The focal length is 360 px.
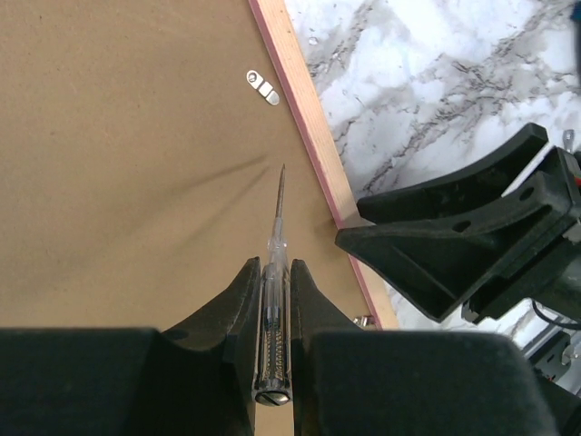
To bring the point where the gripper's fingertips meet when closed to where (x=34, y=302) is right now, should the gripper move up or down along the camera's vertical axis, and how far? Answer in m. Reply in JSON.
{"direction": "down", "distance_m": 0.023}

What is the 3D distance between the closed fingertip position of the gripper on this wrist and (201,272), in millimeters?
86

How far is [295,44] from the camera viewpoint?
0.201 m

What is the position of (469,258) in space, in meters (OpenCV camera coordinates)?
(0.096, 0.020, 0.192)

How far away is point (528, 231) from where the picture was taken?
0.159 meters

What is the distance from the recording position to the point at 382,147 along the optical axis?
27.2cm

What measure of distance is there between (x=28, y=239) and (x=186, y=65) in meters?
0.118

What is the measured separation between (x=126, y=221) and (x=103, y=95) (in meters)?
0.064

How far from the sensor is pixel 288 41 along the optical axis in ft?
0.655

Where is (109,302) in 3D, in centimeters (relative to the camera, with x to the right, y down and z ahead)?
(-10.3, 4.5, 19.8)

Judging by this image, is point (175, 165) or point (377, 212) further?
point (377, 212)

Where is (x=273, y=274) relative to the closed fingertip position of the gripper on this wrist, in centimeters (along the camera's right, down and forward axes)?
(-0.1, 0.0, -1.9)

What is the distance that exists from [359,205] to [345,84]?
8.5 cm

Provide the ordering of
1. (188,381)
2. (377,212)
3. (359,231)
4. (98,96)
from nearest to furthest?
(188,381)
(98,96)
(359,231)
(377,212)

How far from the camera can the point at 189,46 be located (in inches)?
7.30

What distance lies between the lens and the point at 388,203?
0.810 ft

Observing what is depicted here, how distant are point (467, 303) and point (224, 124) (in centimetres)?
17.6

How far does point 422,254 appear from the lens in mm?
207

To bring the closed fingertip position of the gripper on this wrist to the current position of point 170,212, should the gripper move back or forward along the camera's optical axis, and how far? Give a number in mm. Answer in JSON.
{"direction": "forward", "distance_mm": 53}

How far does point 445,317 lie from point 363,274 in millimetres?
72

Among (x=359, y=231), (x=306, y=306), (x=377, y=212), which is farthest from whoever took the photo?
(x=377, y=212)

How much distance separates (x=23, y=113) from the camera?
16.1cm

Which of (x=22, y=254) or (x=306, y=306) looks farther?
(x=22, y=254)

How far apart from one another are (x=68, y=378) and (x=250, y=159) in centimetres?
19.2

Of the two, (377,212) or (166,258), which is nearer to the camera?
(166,258)

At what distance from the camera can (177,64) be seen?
18.5 cm

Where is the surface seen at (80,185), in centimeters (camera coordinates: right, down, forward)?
(-10.8, -1.9, 17.8)
